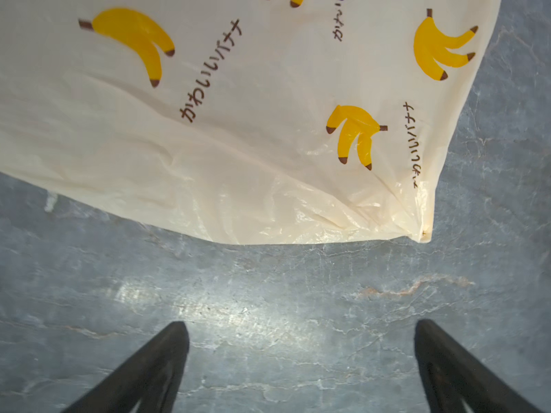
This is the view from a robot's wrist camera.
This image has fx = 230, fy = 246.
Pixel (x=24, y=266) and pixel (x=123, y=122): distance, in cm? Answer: Best guess: 11.4cm.
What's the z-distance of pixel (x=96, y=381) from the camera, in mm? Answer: It's 194mm away.
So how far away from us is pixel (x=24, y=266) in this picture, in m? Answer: Maybe 0.175m.
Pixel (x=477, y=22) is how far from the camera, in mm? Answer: 210mm.
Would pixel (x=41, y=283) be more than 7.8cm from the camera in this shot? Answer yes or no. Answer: Yes.
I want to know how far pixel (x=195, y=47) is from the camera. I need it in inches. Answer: Maybe 6.6in.
